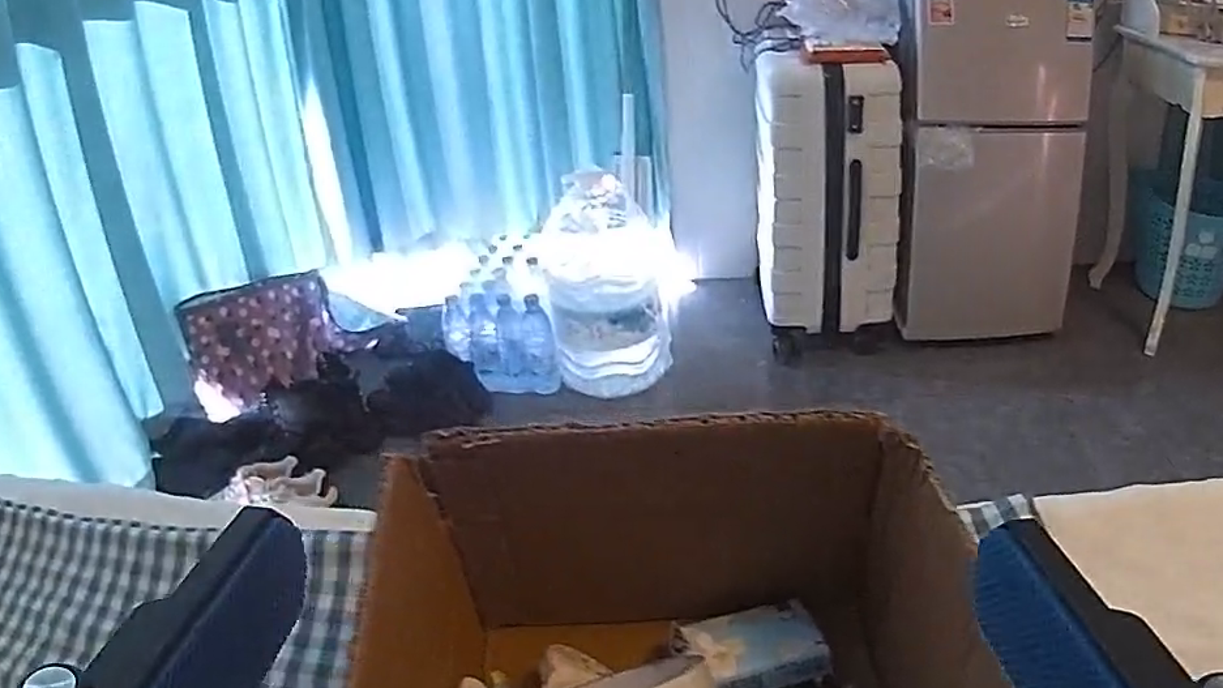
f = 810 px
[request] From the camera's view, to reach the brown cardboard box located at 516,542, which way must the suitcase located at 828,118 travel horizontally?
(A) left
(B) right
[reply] A
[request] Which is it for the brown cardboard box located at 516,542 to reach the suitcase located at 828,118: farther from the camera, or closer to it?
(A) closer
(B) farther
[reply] B
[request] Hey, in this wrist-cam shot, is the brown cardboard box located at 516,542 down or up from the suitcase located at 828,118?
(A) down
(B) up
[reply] A
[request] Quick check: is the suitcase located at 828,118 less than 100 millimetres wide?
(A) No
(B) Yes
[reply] A
